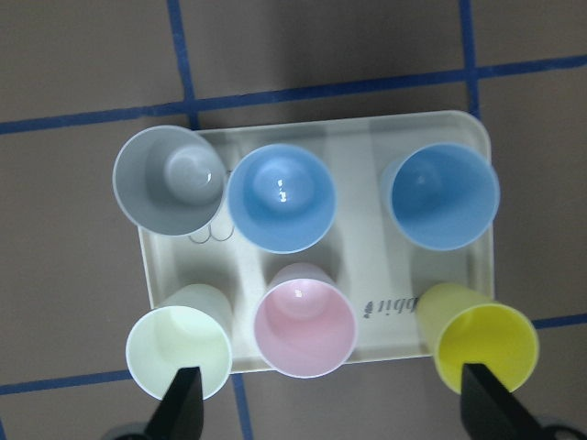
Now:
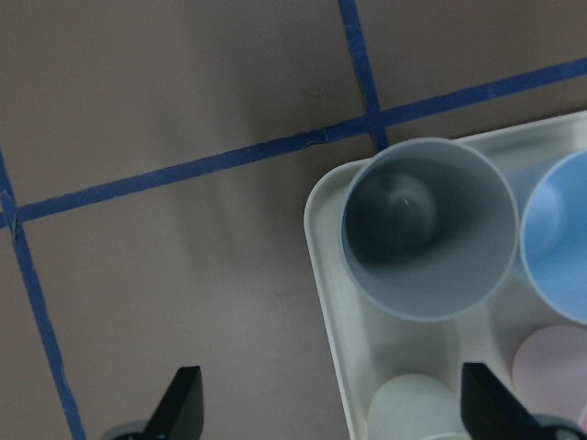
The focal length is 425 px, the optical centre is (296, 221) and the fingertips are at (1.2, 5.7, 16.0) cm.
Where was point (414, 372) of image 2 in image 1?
[206, 284]
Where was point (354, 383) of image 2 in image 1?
[162, 286]
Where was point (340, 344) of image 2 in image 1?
[153, 260]
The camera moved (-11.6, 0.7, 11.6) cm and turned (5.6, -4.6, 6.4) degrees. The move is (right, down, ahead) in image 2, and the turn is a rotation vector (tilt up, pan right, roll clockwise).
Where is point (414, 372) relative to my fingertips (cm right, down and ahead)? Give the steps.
Same point in image 1: (206, 284)
Lens distortion: small
Corrected for the turn = (206, 284) rotated by (-5.6, 4.6, -6.4) degrees = (250, 334)
Shift in x = 250 − 414 = -164 px
Pixels from centre = 250 − 296 = -46 px
Depth = (focal length × move right − pixels from centre × move ahead) / shift = (425 × (-11.6) − (-46) × 11.6) / (-164) = (-4930 − (-533.6)) / (-164) = -4396.4 / (-164) = 26.8 cm
Right of the camera = (x − centre x) × depth / focal length = (414 − 296) × 26.8 / 425 = 7.4 cm
Down from the camera = (y − centre y) × depth / focal length = (372 − 221) × 26.8 / 425 = 9.5 cm
Offset = (right, down, depth) − fingertips = (7.4, 9.5, 26.8) − (1.2, 5.7, 16.0) = (6.2, 3.8, 10.8) cm
Would the fingertips close on that exact spot? no
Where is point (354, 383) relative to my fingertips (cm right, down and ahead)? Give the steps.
Same point in image 1: (162, 286)
Lens distortion: small
Corrected for the turn = (162, 286) rotated by (-5.6, 4.6, -6.4) degrees = (207, 340)
Shift in x = 207 − 354 = -147 px
Pixels from centre = 207 − 296 = -89 px
Depth = (focal length × move right − pixels from centre × move ahead) / shift = (425 × (-11.6) − (-89) × 11.6) / (-147) = (-4930 − (-1032.4)) / (-147) = -3897.6 / (-147) = 26.5 cm
Right of the camera = (x − centre x) × depth / focal length = (354 − 296) × 26.5 / 425 = 3.6 cm
Down from the camera = (y − centre y) × depth / focal length = (383 − 221) × 26.5 / 425 = 10.1 cm
Offset = (right, down, depth) − fingertips = (3.6, 10.1, 26.5) − (1.2, 5.7, 16.0) = (2.4, 4.4, 10.5) cm
Would the fingertips close on that exact spot? no
